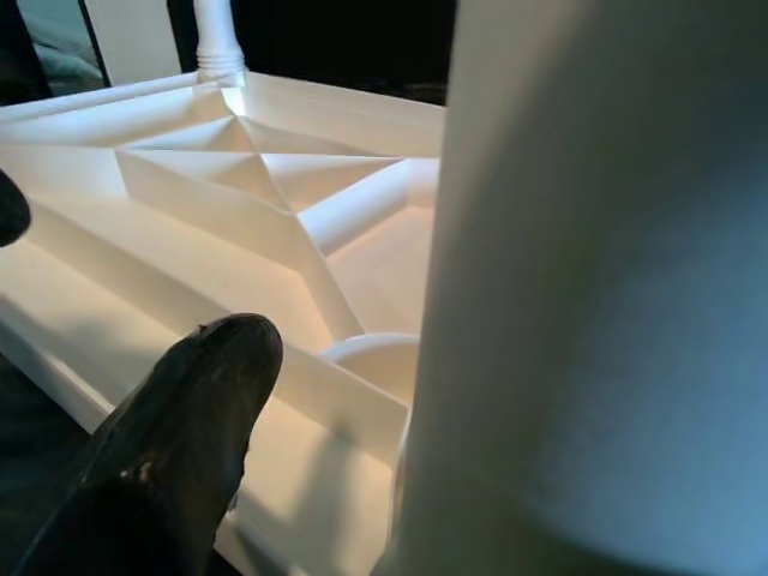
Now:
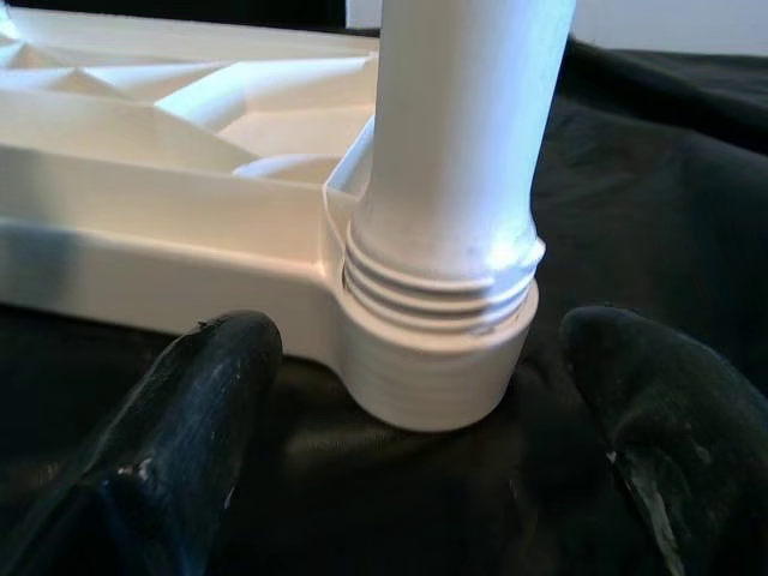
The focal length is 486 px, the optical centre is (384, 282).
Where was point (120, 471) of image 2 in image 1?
on the gripper
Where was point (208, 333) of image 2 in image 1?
on the gripper
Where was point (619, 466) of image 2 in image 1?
on the gripper
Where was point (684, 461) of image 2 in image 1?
on the gripper
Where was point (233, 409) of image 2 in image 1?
on the gripper
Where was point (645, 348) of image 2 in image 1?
on the gripper
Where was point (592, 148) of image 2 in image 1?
out of view
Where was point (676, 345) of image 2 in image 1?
on the gripper
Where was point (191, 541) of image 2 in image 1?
on the gripper
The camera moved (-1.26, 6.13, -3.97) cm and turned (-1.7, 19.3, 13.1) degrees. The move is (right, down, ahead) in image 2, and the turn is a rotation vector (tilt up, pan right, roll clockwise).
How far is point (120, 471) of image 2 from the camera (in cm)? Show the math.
Same point in image 1: it moves with the camera, so can't triangulate
Depth by eye: about 5.6 cm
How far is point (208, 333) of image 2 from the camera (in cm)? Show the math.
Same point in image 1: it moves with the camera, so can't triangulate
Depth by eye: about 8.1 cm
